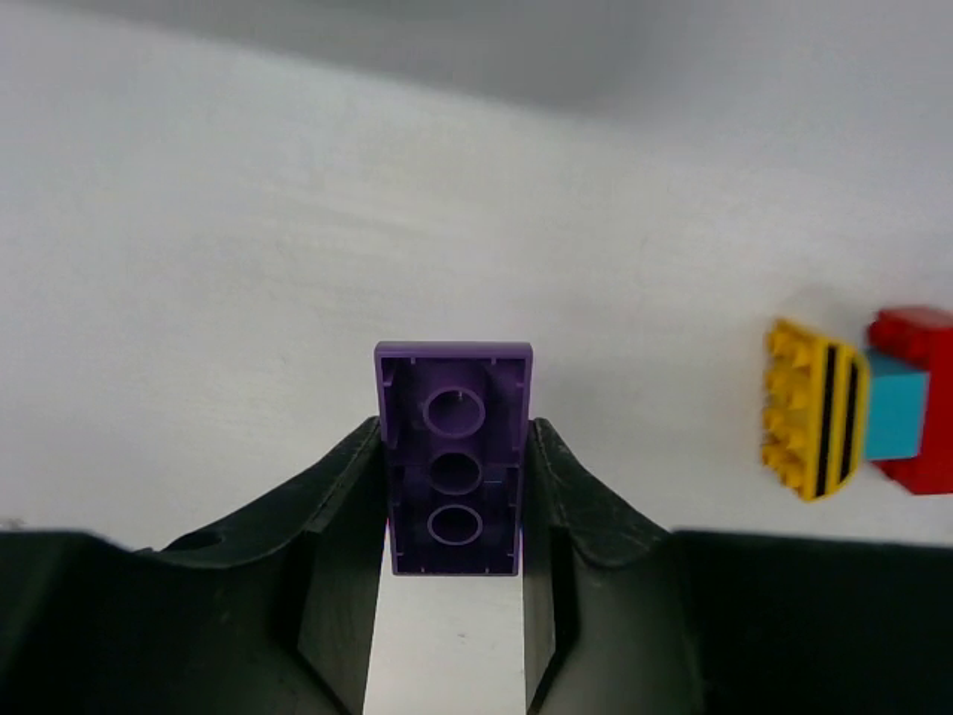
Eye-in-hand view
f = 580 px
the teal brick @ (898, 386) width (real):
18 mm
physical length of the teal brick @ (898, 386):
35 mm
